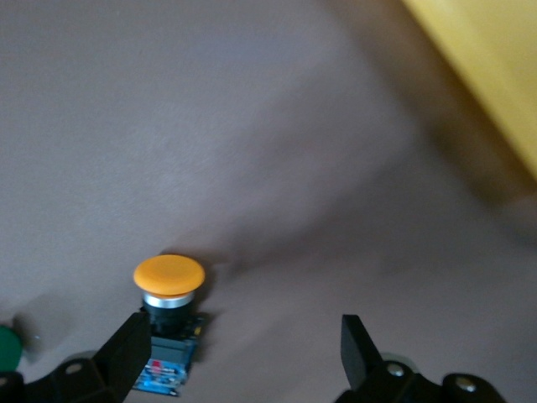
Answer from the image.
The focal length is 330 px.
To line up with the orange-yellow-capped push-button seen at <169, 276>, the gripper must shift left.
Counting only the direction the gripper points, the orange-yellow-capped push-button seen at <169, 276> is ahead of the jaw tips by 0.028 m.
